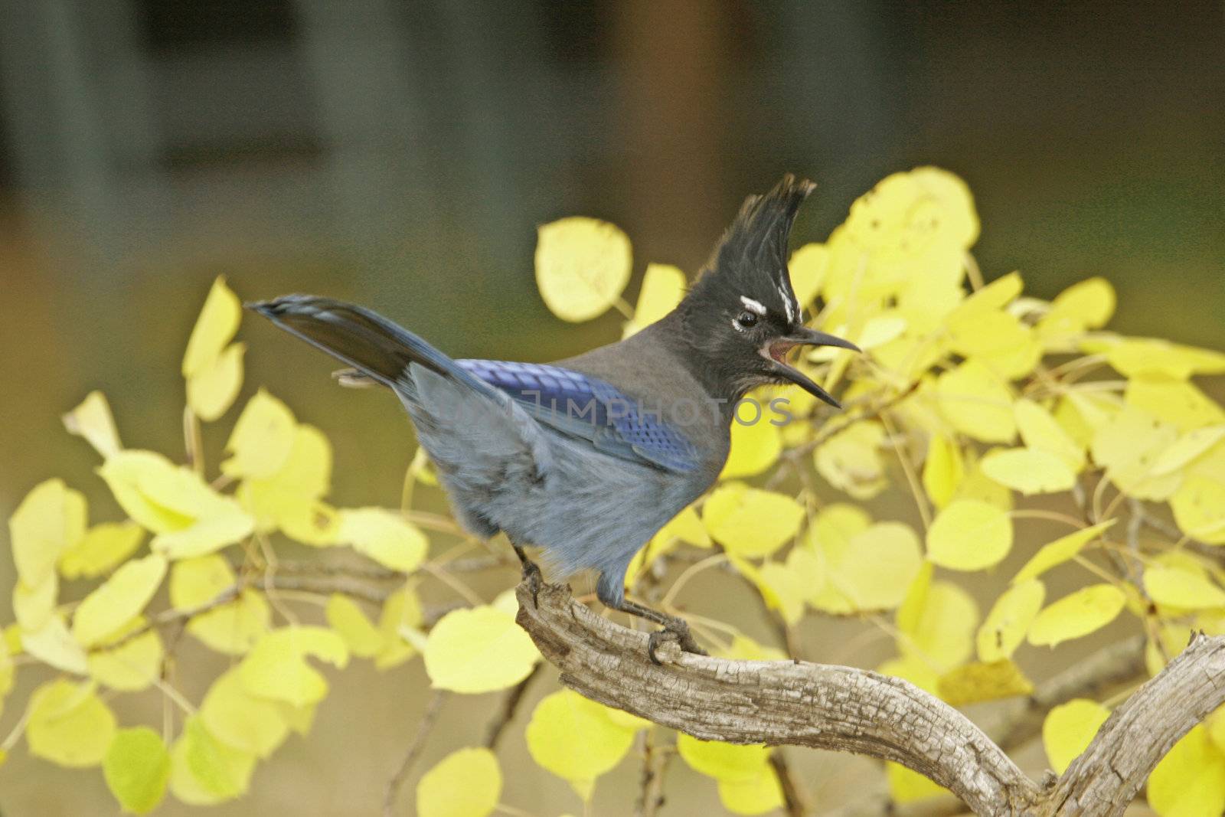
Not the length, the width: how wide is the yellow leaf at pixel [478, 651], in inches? 1.8 inches
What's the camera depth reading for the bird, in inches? 31.5 inches
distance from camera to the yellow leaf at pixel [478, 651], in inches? 30.7 inches
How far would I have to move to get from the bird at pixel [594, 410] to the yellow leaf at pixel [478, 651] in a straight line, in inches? 4.3 inches
